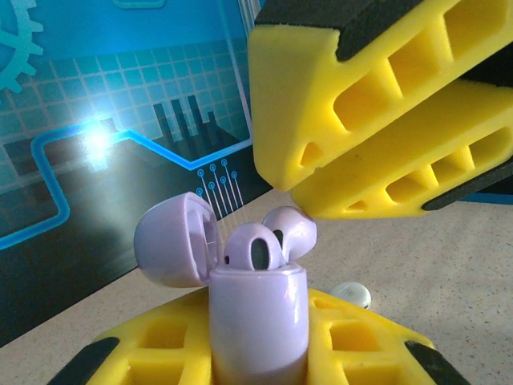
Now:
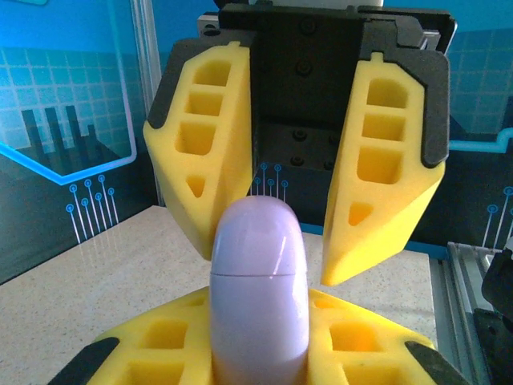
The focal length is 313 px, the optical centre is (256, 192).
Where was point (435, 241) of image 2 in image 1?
out of view
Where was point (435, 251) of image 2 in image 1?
out of view
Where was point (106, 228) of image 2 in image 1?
[232, 210]
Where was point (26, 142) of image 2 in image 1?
[159, 132]
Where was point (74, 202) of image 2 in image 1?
[203, 186]
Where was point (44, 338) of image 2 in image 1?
hidden
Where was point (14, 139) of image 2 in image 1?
[150, 131]
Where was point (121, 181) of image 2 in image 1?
[242, 164]
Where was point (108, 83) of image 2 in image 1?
[222, 70]
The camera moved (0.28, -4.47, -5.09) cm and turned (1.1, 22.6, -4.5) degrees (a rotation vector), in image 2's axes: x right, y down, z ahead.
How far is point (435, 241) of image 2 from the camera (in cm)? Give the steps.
Same point in image 1: out of view, so can't triangulate
Depth by eye ≈ 65.7 cm
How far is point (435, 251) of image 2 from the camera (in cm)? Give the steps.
Same point in image 1: out of view, so can't triangulate
Depth by eye ≈ 64.5 cm
